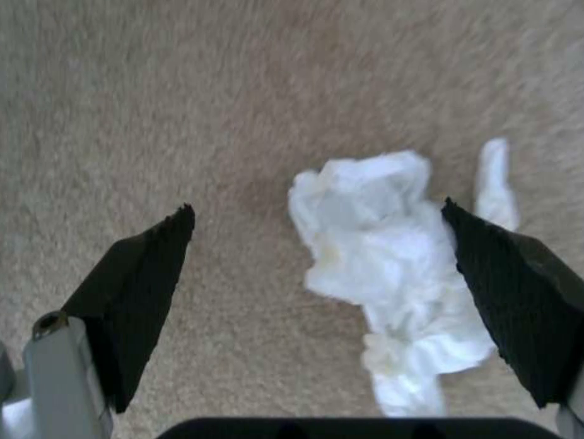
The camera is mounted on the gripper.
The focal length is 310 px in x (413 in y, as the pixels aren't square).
<question>i need the depth for the crumpled white tissue seen at x=383, y=255
Round it.</question>
<answer>About 5 inches</answer>
<question>Checking: how far is the spot at x=125, y=60 from my camera right now? Round it.</question>
<answer>About 6 inches</answer>
<question>Camera distance of the spot at x=69, y=45? Round it.</question>
<answer>About 6 inches</answer>
<question>Compute the depth of the spot at x=378, y=328 in camera coordinates. Round it.</question>
<answer>About 5 inches</answer>
<question>From this vantage point, how far off is the spot at x=359, y=15? Round it.</question>
<answer>About 5 inches</answer>
<question>Tell me the distance between the camera and the spot at x=425, y=407. Round it.</question>
<answer>About 5 inches</answer>
<question>Tell me the distance between the crumpled white tissue seen at x=383, y=255 and the spot at x=378, y=328. Round it.</question>
<answer>About 1 inch</answer>
